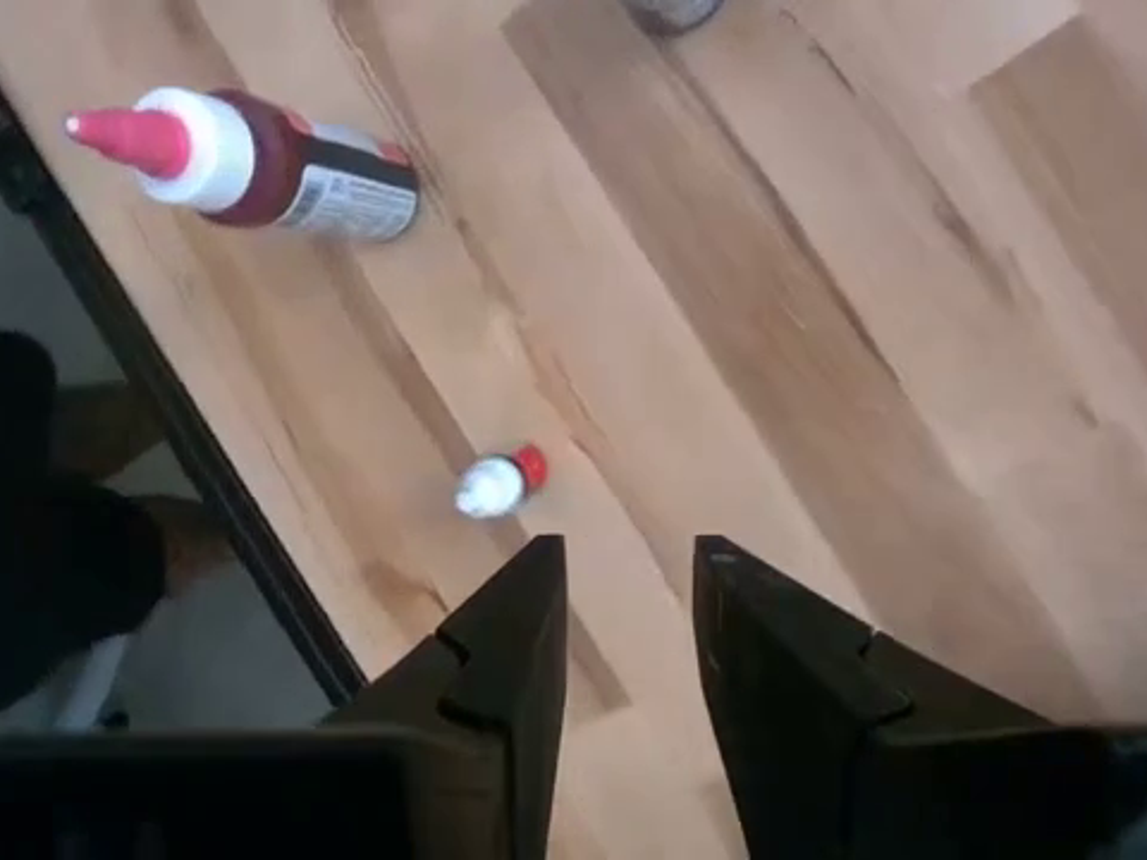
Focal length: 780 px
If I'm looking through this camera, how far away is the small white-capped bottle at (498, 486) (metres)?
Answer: 0.236
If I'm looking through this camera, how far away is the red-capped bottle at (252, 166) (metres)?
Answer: 0.189
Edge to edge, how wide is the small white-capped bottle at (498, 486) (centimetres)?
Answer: 1.9
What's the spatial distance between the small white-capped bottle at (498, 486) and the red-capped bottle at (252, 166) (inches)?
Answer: 4.3
